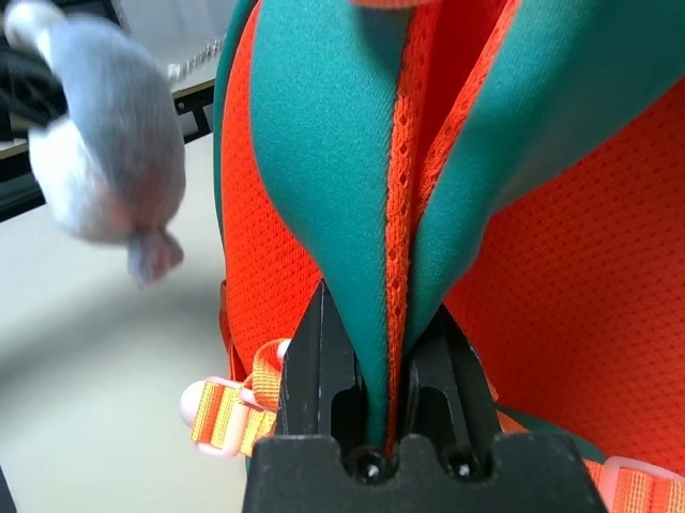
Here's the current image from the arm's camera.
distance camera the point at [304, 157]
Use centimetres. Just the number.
9
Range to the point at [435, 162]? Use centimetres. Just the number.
8
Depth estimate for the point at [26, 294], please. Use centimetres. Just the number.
43
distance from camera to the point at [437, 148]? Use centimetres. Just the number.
8
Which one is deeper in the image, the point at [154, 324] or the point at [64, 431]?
point at [154, 324]
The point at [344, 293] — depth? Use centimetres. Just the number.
9
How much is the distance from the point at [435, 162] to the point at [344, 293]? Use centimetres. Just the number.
3
